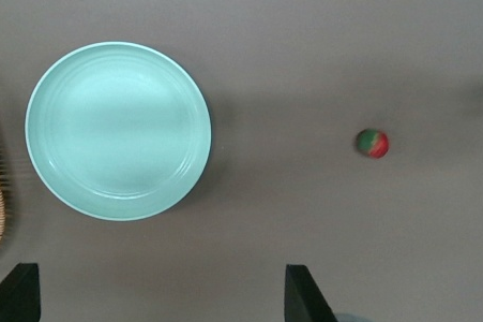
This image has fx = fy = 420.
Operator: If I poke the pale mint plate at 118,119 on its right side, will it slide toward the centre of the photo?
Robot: no
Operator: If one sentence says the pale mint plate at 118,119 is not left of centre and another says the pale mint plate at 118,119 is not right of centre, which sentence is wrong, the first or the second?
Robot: the first
